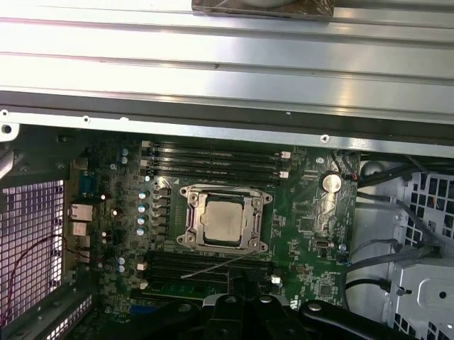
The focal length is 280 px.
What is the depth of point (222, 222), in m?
0.312
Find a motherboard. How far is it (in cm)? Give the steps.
Location: (169, 212)
Edge pixels: (73, 235), (349, 247)
Apparent span = sqrt((349 - 73)^2 + (247 - 235)^2) = 276 px
True span: about 30.4 cm
Distance = focal length * true span / apparent span = 280 * 30.4 / 276 = 30.8 cm
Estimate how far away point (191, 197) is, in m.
0.314
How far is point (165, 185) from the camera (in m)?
0.319
